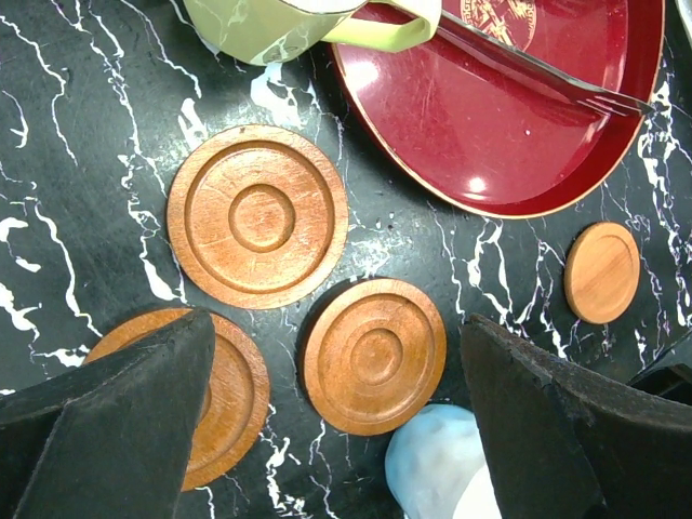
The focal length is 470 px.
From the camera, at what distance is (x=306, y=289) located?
0.292m

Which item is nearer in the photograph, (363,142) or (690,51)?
(363,142)

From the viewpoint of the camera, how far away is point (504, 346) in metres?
0.112

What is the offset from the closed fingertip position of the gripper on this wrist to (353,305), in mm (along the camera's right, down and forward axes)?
(8, 11, 161)

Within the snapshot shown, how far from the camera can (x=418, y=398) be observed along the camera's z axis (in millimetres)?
336

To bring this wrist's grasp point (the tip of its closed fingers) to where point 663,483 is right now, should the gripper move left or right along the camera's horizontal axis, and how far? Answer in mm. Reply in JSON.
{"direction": "right", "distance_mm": 42}

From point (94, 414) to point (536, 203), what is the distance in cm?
34.5

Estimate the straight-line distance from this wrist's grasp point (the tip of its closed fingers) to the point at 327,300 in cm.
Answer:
15.8

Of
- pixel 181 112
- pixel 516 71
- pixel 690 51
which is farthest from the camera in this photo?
pixel 690 51

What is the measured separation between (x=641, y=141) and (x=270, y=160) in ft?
1.141

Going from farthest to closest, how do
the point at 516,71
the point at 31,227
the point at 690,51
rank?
the point at 690,51 > the point at 516,71 > the point at 31,227

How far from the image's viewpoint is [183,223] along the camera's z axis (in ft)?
0.845

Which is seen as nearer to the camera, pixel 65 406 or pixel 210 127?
pixel 65 406

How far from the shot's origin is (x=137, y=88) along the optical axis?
25.2 centimetres

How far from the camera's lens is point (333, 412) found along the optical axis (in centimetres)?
30.9

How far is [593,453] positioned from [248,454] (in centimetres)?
26.6

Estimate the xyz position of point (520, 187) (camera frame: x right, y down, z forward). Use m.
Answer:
(0.136, -0.056, 0.364)

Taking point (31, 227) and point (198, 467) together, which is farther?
point (198, 467)

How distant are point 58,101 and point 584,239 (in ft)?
1.277

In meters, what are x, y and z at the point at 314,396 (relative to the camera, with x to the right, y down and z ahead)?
(-0.021, 0.088, 0.301)

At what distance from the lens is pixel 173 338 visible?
0.116 meters

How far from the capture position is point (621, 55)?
395mm

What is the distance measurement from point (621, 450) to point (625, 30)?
0.442 metres

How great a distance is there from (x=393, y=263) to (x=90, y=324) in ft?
0.629

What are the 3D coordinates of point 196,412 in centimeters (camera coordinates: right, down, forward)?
(-4.3, 4.4, 13.2)

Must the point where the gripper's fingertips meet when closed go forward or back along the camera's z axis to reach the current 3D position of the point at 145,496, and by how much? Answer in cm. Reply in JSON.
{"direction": "back", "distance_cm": 5.1}

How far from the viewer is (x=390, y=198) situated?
32.3cm
